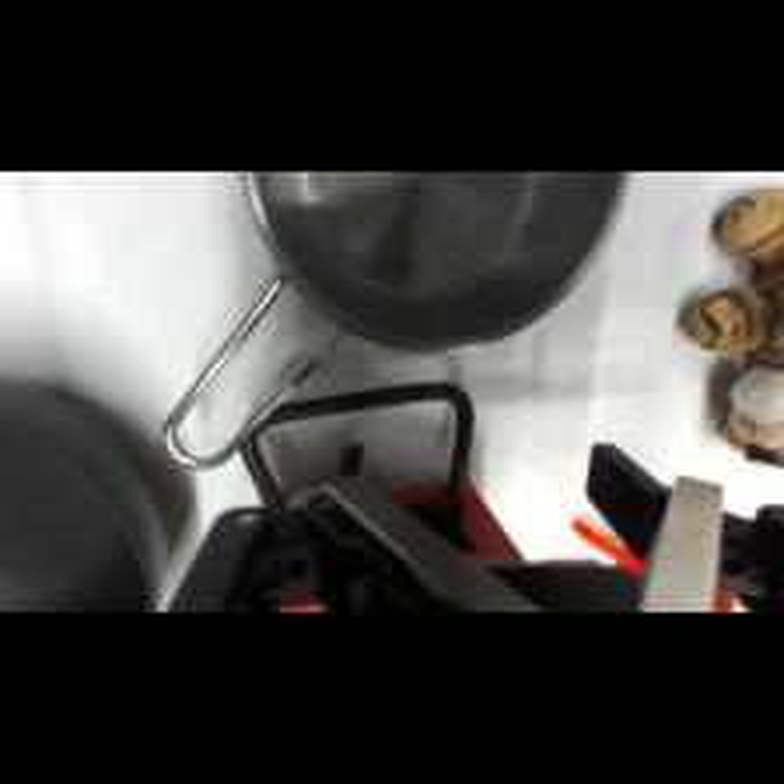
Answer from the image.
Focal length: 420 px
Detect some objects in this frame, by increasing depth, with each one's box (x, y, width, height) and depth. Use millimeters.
stainless steel pot: [164, 172, 462, 297]; 196 mm
tiger plush toy: [690, 189, 94, 280]; 198 mm
black pan: [0, 385, 164, 227]; 222 mm
orange plastic object: [574, 522, 161, 94]; 248 mm

